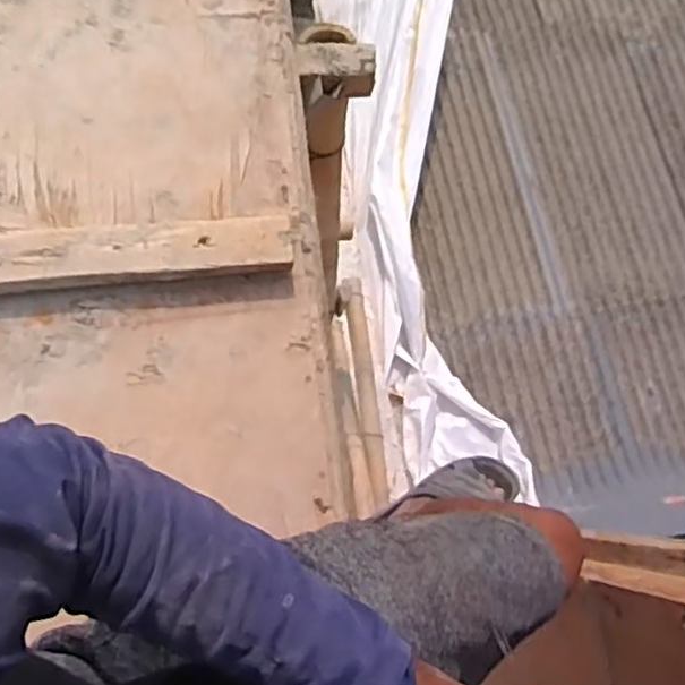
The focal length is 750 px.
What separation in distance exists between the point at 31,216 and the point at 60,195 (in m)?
0.03

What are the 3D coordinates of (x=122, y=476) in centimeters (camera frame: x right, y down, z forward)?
(-10.4, 6.3, 34.6)

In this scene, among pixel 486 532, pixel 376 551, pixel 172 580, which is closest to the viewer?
pixel 172 580

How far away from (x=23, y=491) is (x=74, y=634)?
22.3 cm

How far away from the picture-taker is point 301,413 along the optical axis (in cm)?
66.8

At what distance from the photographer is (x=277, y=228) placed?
0.67 metres

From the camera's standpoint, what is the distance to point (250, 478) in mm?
654

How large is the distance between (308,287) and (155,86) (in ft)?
0.83

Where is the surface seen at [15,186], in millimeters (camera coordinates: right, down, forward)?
(-310, -148, 692)

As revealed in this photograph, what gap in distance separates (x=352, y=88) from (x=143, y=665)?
629mm

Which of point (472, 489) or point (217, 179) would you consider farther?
point (472, 489)

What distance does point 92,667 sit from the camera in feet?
1.55

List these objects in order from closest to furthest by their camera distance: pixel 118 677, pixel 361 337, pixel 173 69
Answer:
pixel 118 677 < pixel 173 69 < pixel 361 337

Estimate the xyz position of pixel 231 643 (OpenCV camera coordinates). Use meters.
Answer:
(-0.052, 0.139, 0.342)

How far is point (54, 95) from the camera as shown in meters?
0.72

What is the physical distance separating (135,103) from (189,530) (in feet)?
1.69

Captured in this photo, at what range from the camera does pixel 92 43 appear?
2.410ft

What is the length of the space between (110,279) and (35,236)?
75mm

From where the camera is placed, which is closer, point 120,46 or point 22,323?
point 22,323

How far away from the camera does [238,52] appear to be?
0.74 metres

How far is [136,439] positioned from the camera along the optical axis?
0.66m

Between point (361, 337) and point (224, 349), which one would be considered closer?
point (224, 349)

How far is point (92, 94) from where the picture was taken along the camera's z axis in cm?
72.4
